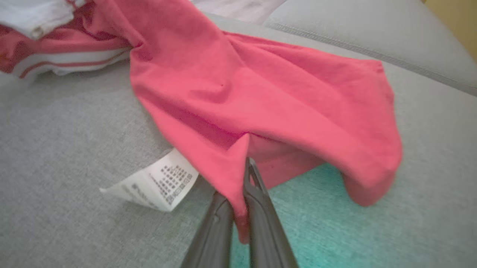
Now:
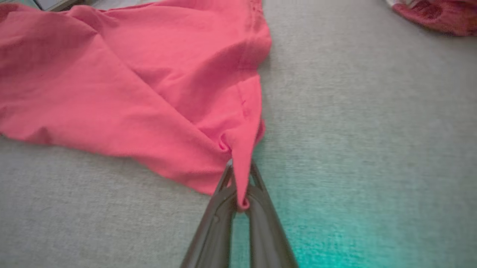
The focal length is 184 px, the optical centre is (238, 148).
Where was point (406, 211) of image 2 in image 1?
out of view
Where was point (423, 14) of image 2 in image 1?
out of view
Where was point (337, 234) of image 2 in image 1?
out of view
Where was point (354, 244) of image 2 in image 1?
out of view
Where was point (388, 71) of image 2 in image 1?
out of view
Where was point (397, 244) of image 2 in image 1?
out of view
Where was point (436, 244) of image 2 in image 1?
out of view
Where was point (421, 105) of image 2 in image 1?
out of view
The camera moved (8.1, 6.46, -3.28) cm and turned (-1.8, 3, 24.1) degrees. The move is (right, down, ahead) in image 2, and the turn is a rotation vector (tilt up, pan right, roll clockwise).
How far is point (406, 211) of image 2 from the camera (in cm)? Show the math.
Same point in image 1: out of view, so can't triangulate
Depth ≈ 8.4 cm
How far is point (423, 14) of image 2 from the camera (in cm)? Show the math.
Same point in image 1: out of view, so can't triangulate
Depth ≈ 14.4 cm
